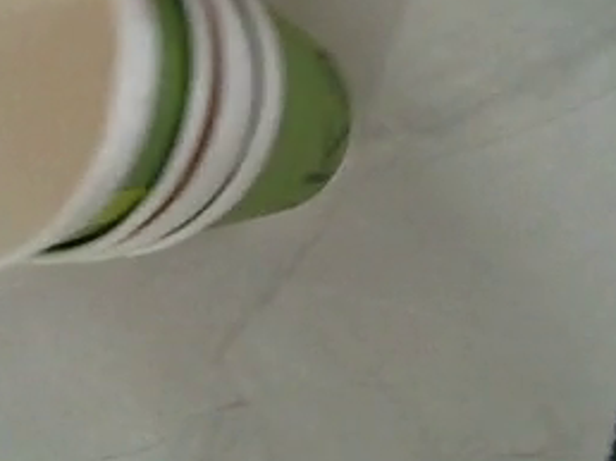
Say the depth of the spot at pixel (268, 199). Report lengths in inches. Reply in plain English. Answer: The spot at pixel (268, 199) is at a depth of 11.0 inches.
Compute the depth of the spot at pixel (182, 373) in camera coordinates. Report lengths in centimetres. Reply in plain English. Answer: Relative to the camera, the spot at pixel (182, 373) sits at a depth of 36.0 centimetres.
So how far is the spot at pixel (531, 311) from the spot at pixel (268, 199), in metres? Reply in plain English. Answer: The spot at pixel (531, 311) and the spot at pixel (268, 199) sit about 0.094 metres from each other.
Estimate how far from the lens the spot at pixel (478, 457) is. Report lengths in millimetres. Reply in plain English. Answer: The distance between the lens and the spot at pixel (478, 457) is 322 millimetres.
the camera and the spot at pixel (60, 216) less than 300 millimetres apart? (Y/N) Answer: Y
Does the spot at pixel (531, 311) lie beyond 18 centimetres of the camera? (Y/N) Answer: Y
